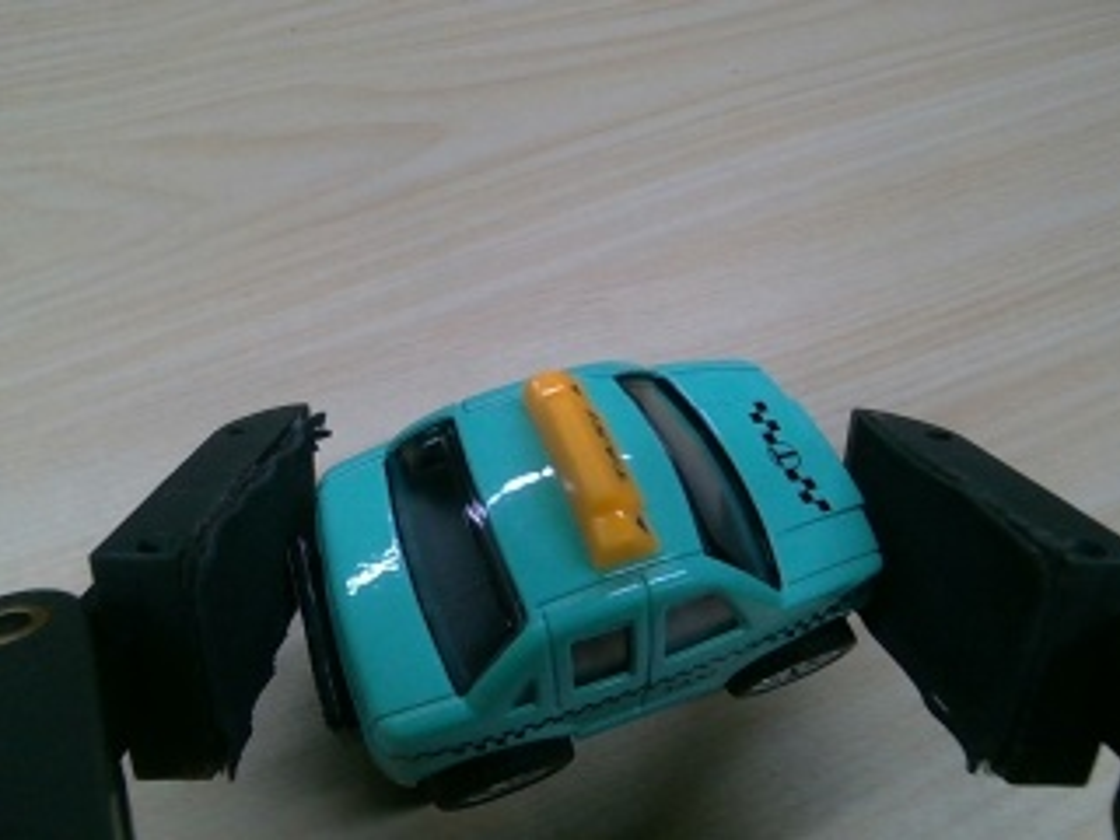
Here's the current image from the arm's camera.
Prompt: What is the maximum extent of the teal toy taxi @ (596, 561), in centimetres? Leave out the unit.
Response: 5.7

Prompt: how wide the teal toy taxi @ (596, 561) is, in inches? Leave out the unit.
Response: 1.3

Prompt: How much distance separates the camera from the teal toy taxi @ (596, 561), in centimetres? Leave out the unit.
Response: 6.3

